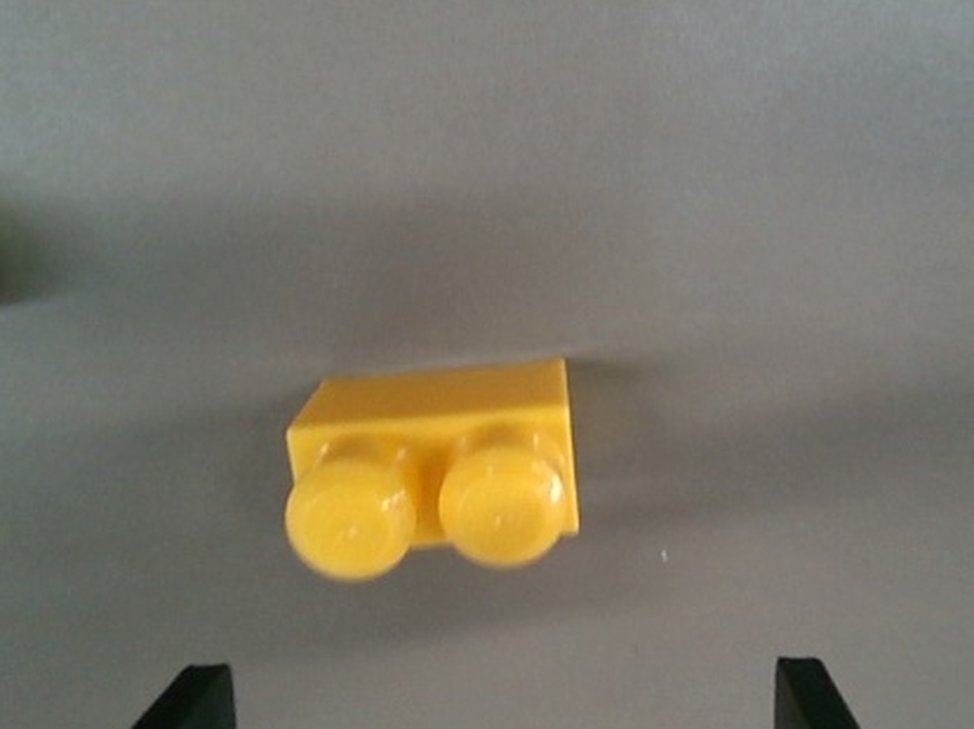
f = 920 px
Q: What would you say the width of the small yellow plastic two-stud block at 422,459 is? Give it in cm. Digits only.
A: 5.9
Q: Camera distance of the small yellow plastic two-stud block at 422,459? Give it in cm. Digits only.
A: 20.2
